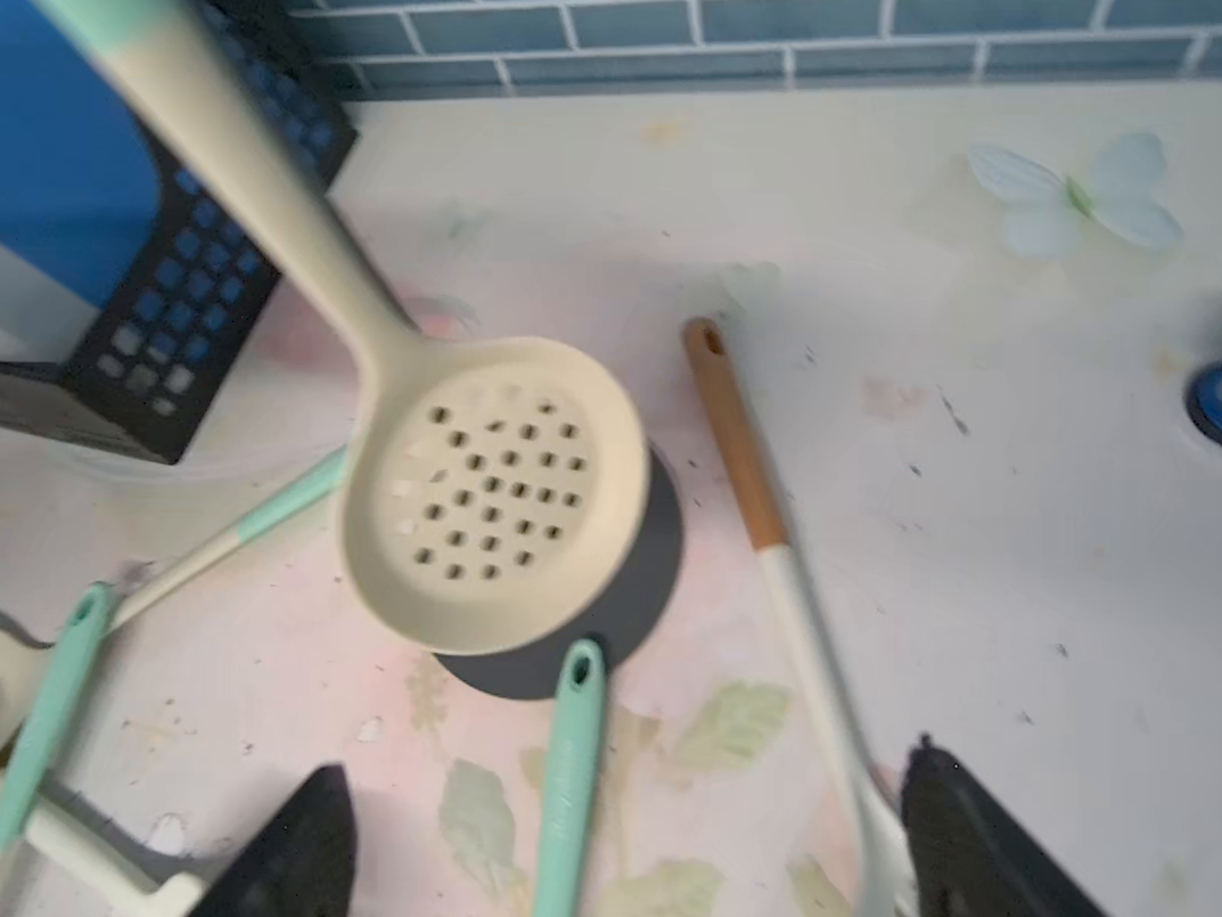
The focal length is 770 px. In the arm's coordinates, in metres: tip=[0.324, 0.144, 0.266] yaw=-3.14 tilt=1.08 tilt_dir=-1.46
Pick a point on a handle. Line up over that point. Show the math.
Handle: pixel (575, 730)
Where the gripper would land: (741, 884)
Error right in the image ≈ -0.065 m
Error up in the image ≈ 0.051 m
Image right, in the arm's axes = (cos(yaw), sin(yaw)) = (cos(-3.14), sin(-3.14)) = (-1.000, -0.002)
Image up, in the arm's axes = (-sin(yaw), cos(yaw)) = (0.002, -1.000)
Move = error right · image right + error up · image up = -0.065 · (-1.000, -0.002) + 0.051 · (0.002, -1.000) = (0.065, -0.051) m
Target = tip + move = (0.324, 0.144) + (0.065, -0.051) = (0.389, 0.093) m
Distance to move = √(0.065² + (-0.051)²) = 0.083 m
Lined up before the move (within 0.02 m)? 0.083 ≥ 0.02, so no
